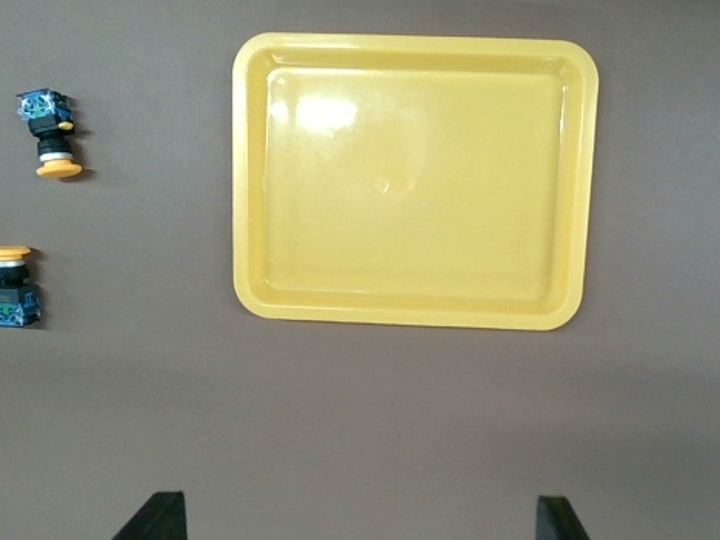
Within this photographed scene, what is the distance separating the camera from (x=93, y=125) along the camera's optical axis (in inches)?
24.33

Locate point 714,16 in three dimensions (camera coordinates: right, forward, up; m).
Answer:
(0.330, 0.533, 0.236)

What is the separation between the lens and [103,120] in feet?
2.02

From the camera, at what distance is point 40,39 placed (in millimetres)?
615

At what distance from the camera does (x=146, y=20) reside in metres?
0.60

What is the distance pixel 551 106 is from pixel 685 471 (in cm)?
39.5

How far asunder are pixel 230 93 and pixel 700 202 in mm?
469

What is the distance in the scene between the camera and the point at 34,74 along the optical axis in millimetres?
619

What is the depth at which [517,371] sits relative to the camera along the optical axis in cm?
59.0

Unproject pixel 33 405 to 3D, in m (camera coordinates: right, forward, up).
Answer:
(-0.350, 0.660, -0.146)

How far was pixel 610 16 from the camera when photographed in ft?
1.79

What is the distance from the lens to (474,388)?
59.8cm

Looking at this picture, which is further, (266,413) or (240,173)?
(266,413)

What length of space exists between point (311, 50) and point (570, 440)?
461mm

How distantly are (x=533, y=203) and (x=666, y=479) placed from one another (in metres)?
0.32
